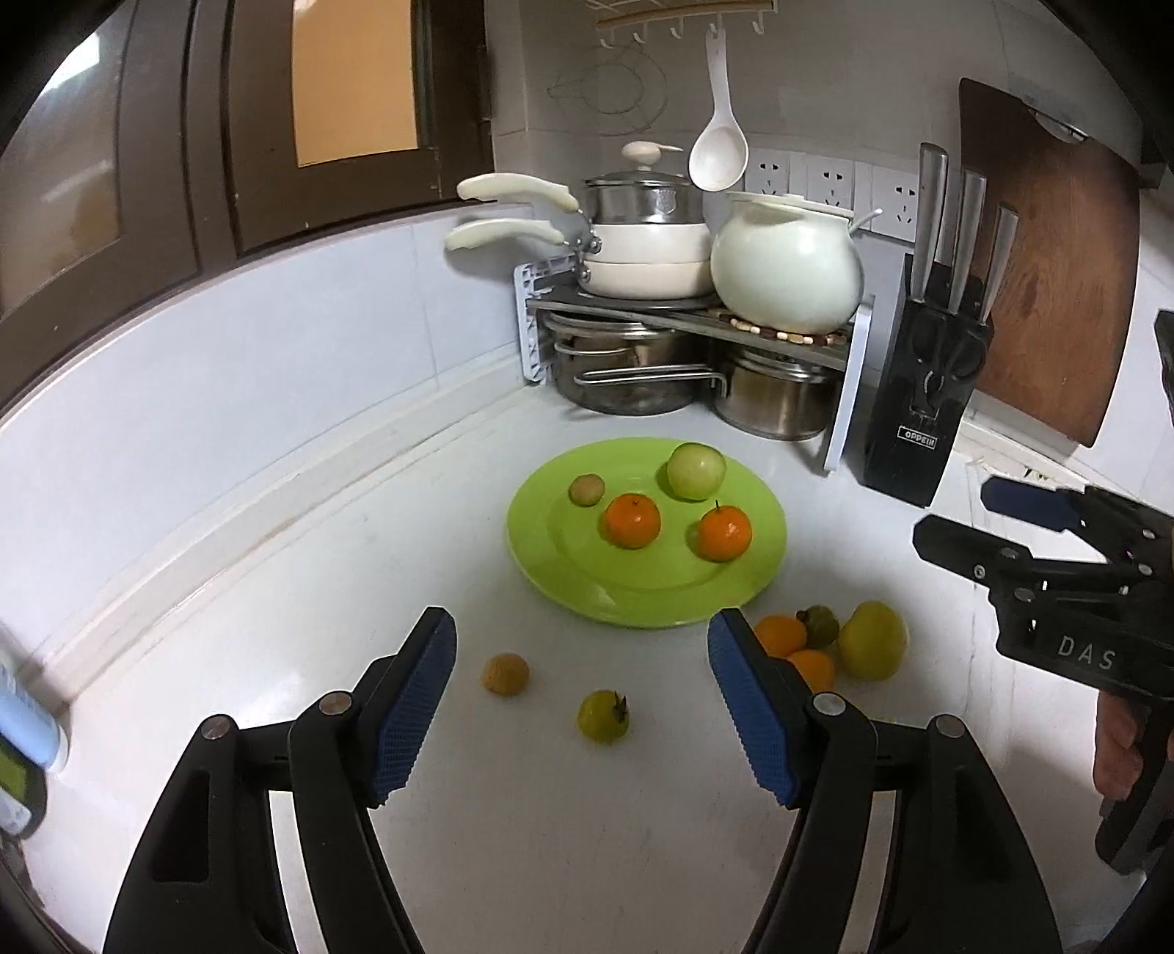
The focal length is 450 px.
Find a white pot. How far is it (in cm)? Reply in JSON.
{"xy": [786, 272], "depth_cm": 32.5}
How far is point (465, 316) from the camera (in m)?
0.497
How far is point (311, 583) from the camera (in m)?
0.328
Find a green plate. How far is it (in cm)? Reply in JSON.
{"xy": [533, 547], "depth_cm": 33.1}
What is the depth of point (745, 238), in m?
0.334
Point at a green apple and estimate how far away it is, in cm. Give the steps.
Pixel: (695, 472)
Edges: (663, 467), (724, 477)
Span in the image = √((724 - 663)² + (477 - 467)²) = 62 px
Physical span ≈ 5.2 cm
Depth = focal length · physical span / span in the image = 450 · 5.2 / 62 = 37.7 cm
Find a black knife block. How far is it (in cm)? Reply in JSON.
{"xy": [929, 397], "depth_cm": 31.5}
